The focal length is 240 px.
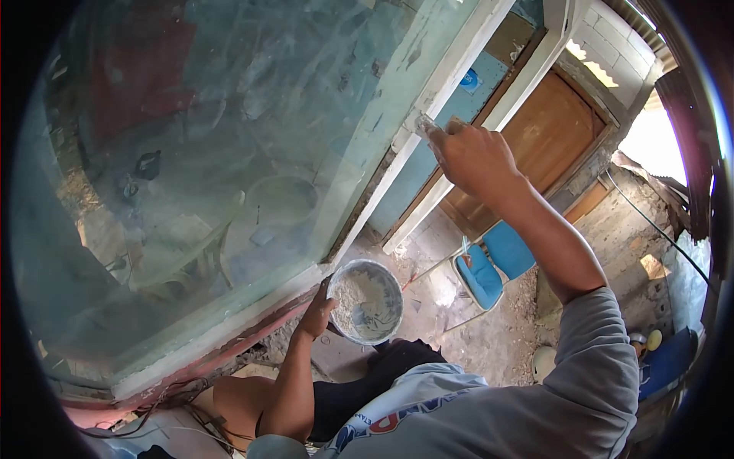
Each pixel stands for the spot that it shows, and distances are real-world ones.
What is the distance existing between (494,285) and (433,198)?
76.3cm

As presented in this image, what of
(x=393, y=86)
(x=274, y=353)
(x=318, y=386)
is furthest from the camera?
(x=274, y=353)

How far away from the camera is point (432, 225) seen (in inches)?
82.85

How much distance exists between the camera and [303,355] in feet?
1.280

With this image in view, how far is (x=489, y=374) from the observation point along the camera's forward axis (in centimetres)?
137.8

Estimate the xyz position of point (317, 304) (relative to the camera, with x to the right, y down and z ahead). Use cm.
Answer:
(-10.7, 17.3, 45.2)

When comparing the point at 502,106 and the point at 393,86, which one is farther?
the point at 502,106

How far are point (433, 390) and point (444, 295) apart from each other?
143.4 cm

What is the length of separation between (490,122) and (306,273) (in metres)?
0.968

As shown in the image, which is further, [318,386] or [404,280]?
[404,280]

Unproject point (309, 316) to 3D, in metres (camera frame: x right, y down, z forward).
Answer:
(-0.119, 0.193, 0.430)

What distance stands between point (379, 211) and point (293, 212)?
0.628 meters

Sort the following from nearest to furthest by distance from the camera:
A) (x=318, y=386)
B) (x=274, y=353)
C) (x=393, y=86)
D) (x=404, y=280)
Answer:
(x=393, y=86) < (x=318, y=386) < (x=274, y=353) < (x=404, y=280)

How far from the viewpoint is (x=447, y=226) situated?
2.161 meters

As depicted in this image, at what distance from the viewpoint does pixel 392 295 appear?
22.77 inches

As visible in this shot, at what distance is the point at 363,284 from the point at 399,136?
0.378 metres

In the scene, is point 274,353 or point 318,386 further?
point 274,353

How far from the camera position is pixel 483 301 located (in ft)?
4.097

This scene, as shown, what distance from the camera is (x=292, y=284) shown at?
573 mm

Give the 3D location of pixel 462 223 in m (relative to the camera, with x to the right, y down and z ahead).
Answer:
(0.947, 0.045, 2.274)

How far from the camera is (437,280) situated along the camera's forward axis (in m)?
1.750

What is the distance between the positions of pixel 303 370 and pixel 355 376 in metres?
0.399

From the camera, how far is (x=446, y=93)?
1.034 feet
